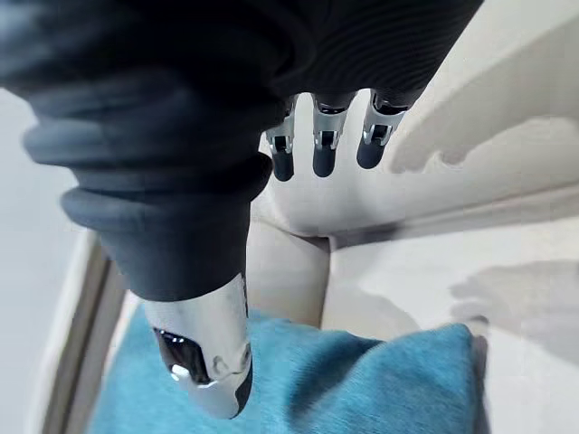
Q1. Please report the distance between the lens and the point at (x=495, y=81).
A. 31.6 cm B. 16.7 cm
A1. B

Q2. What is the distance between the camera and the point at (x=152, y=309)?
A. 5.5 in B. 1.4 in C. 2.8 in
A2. C

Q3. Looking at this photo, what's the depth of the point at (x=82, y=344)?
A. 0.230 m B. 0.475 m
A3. B

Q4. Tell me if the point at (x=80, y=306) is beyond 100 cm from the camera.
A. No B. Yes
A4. A

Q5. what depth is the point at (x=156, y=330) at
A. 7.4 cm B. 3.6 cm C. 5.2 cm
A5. A

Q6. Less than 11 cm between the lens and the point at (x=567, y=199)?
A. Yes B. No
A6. B

